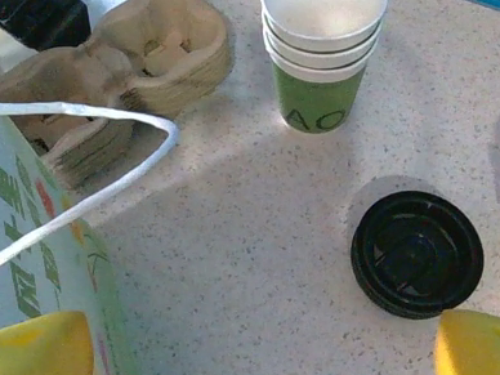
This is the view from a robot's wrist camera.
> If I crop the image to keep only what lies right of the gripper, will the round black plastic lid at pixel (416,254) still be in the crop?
yes
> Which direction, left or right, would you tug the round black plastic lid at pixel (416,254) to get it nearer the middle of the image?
left
